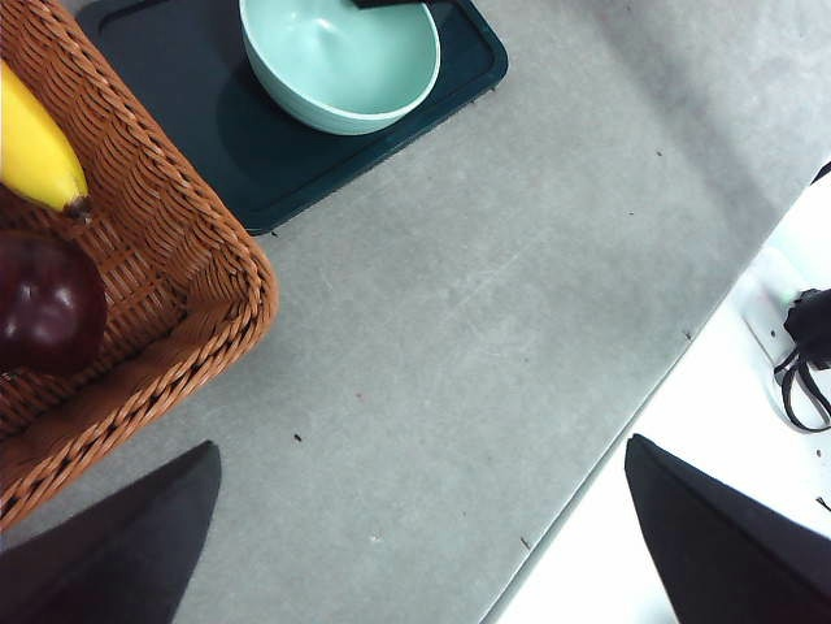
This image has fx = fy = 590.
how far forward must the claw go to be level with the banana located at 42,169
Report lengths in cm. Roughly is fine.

17 cm.

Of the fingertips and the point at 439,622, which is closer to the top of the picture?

The fingertips.

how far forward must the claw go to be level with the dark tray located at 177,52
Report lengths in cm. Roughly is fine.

29 cm.

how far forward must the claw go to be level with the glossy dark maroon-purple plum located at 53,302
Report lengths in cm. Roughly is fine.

13 cm.

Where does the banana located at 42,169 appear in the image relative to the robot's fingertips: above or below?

Above.

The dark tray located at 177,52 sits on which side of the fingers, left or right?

Left.

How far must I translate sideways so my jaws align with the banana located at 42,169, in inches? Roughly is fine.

Left by 7 in.

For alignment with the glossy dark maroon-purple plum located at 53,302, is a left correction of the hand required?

Yes.

